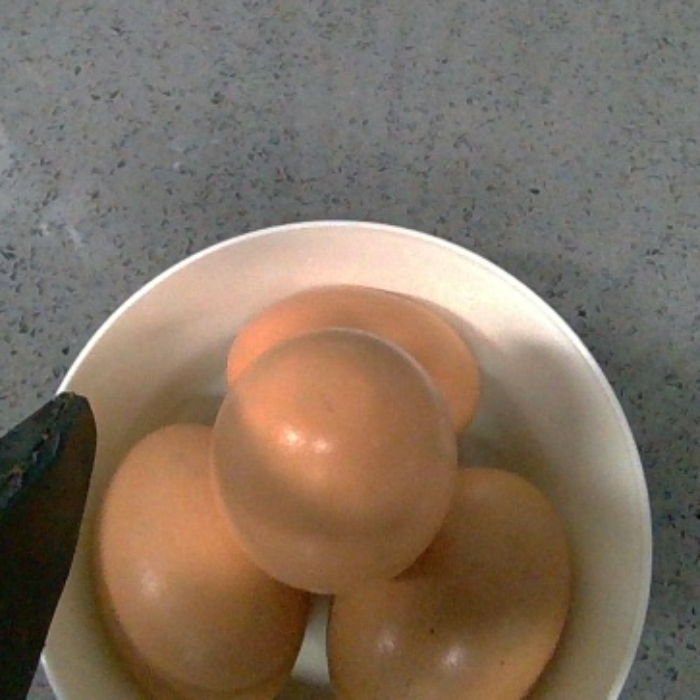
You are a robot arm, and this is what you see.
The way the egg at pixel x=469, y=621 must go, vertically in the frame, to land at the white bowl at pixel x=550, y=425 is up.
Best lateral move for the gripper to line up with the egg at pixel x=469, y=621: right.
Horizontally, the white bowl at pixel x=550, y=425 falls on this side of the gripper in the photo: right
